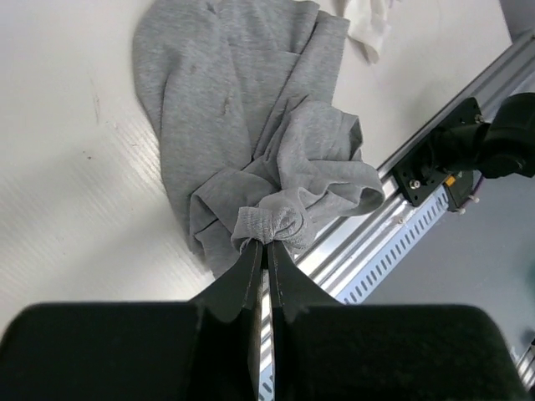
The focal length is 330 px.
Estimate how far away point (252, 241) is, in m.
0.14
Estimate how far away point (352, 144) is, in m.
0.39
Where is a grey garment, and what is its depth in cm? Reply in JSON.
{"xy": [235, 75], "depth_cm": 33.8}
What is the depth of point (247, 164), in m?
0.35
